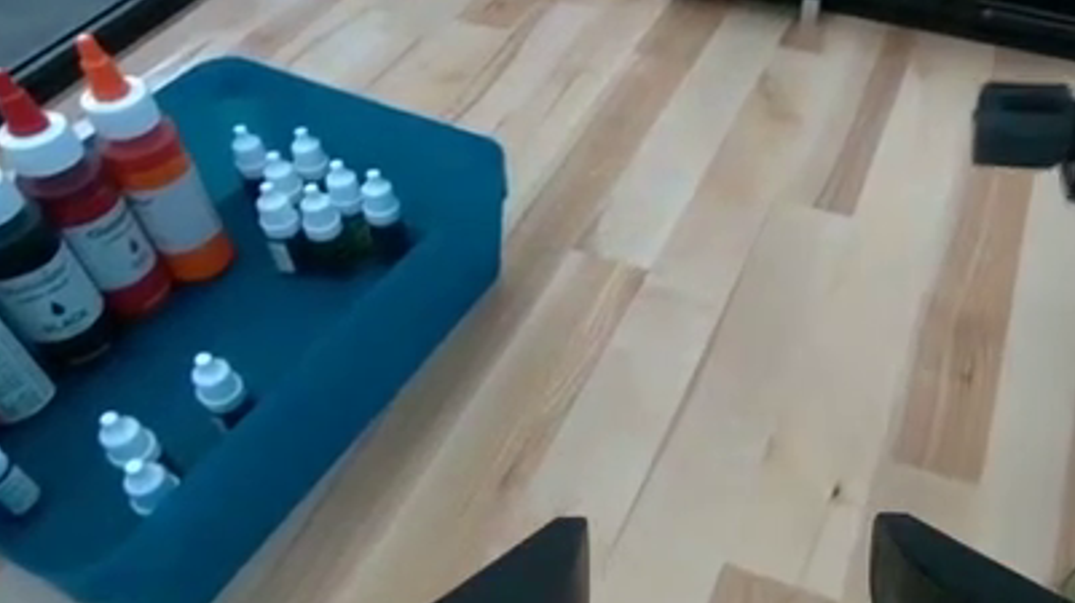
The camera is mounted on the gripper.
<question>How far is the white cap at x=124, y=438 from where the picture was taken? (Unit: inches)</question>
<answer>12.9 inches.</answer>
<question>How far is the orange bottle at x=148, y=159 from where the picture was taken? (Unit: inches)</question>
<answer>15.1 inches.</answer>
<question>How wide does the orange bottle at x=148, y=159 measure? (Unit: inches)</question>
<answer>1.3 inches.</answer>
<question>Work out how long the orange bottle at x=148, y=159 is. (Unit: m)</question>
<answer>0.117 metres.</answer>
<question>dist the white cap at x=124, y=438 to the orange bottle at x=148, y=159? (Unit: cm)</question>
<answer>13.7 centimetres.</answer>
